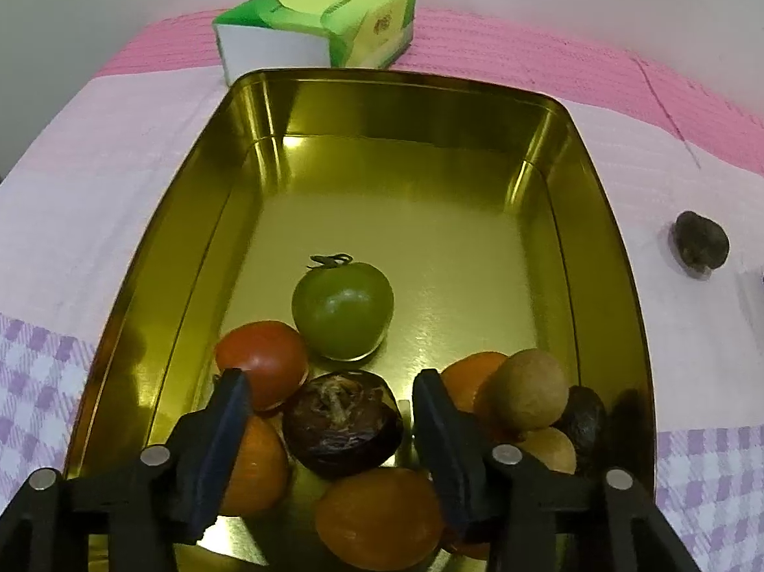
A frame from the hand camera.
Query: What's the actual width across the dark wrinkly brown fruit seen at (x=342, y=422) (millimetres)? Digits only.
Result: 37
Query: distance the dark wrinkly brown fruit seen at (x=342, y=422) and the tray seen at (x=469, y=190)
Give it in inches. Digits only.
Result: 5.6
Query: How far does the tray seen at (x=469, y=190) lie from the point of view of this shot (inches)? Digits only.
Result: 7.9
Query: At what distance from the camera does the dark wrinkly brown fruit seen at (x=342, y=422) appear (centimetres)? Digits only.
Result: 11.4
